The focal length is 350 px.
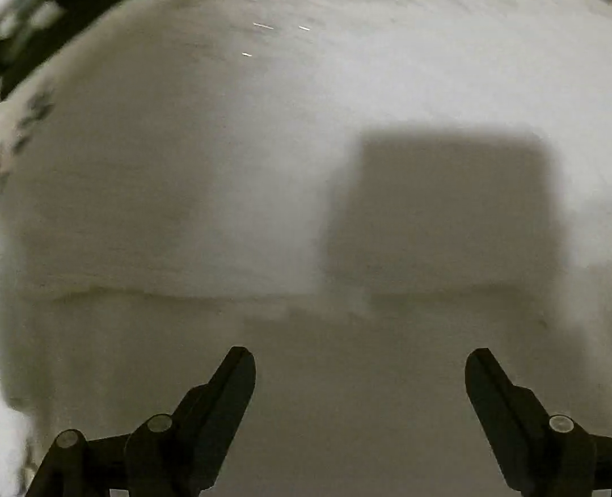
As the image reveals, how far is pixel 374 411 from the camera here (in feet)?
0.506

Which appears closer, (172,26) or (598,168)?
(598,168)

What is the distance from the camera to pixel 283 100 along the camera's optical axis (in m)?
0.180

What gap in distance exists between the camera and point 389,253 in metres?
0.161

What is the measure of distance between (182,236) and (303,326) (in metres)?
0.081

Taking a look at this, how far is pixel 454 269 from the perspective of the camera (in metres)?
0.155

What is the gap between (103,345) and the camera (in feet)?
0.610

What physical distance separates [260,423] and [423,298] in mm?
105

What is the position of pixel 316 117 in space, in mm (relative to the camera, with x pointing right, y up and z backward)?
(4, 69, -175)

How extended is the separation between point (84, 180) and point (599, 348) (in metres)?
0.333

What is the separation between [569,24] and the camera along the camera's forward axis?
15.1 centimetres

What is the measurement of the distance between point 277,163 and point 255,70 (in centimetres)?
6.4

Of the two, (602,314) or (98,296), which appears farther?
(98,296)

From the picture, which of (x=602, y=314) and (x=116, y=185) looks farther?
(x=116, y=185)

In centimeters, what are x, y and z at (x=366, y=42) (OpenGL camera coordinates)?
(3.1, 12.0, -17.5)

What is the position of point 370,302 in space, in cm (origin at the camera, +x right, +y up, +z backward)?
(3.0, -2.6, -16.1)

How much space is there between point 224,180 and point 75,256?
0.120m

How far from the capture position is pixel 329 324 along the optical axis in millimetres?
164

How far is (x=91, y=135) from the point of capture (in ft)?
0.671

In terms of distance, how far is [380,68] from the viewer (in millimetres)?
172

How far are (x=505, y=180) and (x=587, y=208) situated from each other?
0.053 metres
